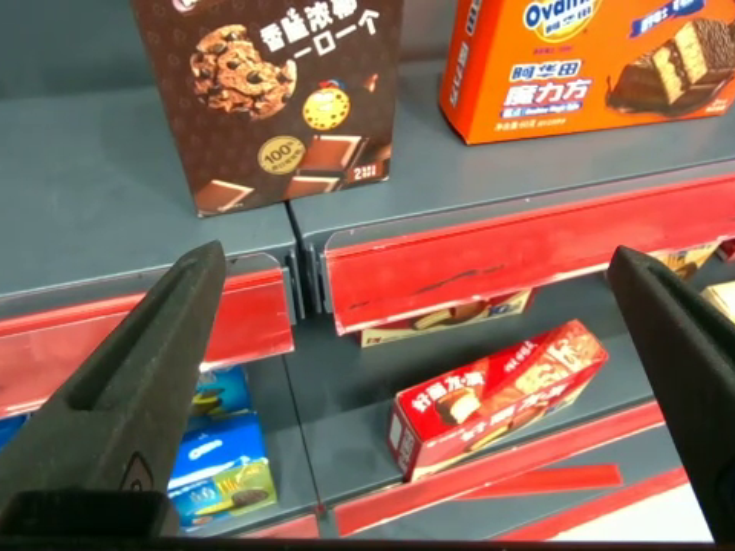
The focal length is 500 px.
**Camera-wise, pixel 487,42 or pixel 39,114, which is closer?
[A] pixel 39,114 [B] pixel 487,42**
B

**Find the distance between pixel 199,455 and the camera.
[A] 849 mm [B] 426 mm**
B

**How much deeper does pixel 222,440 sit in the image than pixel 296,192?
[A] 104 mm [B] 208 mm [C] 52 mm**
B

